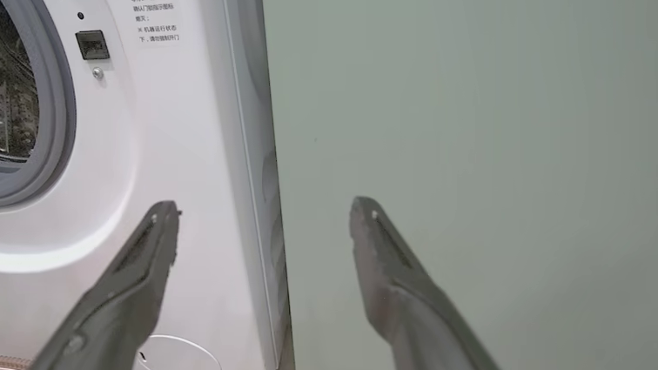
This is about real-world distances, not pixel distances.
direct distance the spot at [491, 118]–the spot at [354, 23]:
118 millimetres
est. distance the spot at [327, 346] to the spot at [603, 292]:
263 millimetres
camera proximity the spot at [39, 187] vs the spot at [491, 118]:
the spot at [491, 118]
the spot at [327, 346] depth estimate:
486 millimetres
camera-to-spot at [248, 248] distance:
406 millimetres
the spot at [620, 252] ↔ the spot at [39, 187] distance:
532 millimetres
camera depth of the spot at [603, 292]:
415 millimetres
